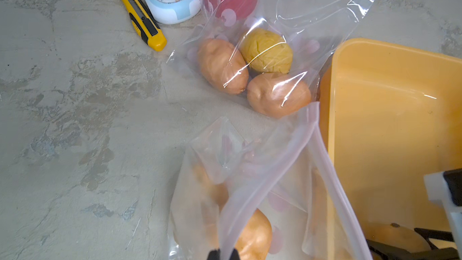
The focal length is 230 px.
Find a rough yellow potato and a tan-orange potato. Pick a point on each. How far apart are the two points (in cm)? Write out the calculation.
Rough yellow potato: pixel (266, 51), depth ≈ 32.5 cm
Tan-orange potato: pixel (277, 93), depth ≈ 31.0 cm
Offset in the image plane ≈ 6.1 cm
Depth offset = 32.5 − 31.0 = 1.5 cm
Distance = √(offset in the image plane² + depth offset²) = √(6.1² + 1.5²) = 6.3 cm
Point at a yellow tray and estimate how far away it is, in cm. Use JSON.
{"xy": [412, 111], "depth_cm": 38.8}
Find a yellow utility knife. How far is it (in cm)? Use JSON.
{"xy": [147, 27], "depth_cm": 37.5}
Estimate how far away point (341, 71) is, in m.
0.387
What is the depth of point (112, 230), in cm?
30.2
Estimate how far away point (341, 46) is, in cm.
33.2
